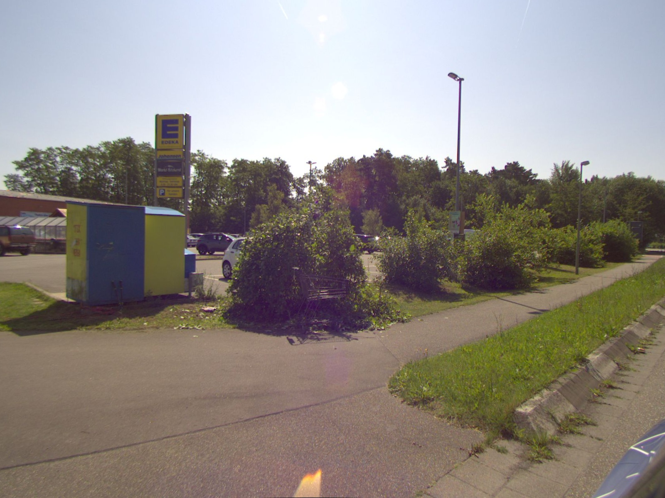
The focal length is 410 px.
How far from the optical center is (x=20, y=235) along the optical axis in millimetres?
26241

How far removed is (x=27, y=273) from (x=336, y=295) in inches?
496

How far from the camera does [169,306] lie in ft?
29.2

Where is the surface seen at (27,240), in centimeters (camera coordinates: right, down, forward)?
(-2048, -53, 2673)

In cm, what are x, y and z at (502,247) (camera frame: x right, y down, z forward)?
(649, -4, 1617)

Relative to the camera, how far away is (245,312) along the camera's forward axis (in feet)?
27.9

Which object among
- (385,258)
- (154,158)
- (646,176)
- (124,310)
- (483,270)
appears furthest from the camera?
(646,176)

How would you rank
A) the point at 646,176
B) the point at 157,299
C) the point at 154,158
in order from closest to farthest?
the point at 157,299 < the point at 154,158 < the point at 646,176

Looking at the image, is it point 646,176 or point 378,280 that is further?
point 646,176

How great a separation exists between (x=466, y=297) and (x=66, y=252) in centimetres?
1130

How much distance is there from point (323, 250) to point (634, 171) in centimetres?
9208

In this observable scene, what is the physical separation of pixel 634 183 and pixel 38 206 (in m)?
97.6

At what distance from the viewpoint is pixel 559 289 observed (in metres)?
15.4

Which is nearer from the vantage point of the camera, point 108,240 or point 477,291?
point 108,240

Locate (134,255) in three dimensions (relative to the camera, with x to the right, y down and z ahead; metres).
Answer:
(-4.28, 0.13, 8.73)

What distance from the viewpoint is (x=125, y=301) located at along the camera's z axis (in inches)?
339

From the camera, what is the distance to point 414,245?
1517cm

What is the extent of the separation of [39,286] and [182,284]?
13.4ft

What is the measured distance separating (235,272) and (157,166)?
1693 centimetres

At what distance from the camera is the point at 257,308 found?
339 inches

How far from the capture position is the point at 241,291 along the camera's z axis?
8.75 metres

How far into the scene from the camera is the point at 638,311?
8.49 m

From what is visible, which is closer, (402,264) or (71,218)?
(71,218)
